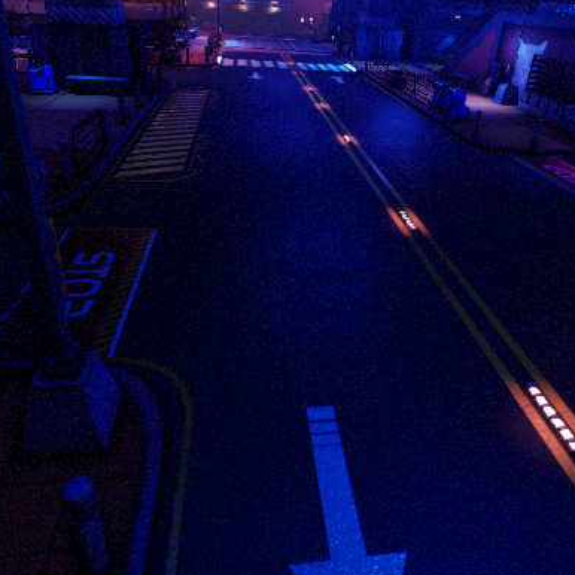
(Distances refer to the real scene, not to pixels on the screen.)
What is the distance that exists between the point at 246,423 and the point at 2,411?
2.82 m

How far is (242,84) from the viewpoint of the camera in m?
27.2

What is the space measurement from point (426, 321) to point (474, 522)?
3.48 meters

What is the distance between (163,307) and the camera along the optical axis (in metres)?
8.11

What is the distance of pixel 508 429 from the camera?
612cm

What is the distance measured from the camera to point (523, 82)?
24.6 m

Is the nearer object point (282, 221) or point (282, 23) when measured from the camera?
point (282, 221)

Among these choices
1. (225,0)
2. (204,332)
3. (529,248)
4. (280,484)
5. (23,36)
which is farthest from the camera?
(225,0)

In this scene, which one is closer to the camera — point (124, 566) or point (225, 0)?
point (124, 566)

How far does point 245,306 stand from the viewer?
8221 mm

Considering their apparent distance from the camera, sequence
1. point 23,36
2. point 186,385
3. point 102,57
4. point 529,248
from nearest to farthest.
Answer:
1. point 186,385
2. point 529,248
3. point 102,57
4. point 23,36

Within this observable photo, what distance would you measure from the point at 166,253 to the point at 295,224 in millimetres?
3076

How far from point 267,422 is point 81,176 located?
9.33 meters

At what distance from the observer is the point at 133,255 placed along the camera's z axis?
31.3ft

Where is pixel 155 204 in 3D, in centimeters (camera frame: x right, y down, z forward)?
(-318, -207, 1168)

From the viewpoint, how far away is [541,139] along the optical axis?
18639 millimetres

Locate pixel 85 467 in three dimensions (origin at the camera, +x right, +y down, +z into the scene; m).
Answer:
(-2.08, 1.83, 5.36)

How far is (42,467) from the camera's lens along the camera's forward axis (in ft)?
17.6

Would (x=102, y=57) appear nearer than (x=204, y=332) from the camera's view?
No

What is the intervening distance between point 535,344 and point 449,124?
15.3 metres

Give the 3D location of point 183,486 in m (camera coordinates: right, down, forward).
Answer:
(-1.08, 2.07, 5.41)

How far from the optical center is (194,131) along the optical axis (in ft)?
57.7

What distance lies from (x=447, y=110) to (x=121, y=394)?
65.4 ft
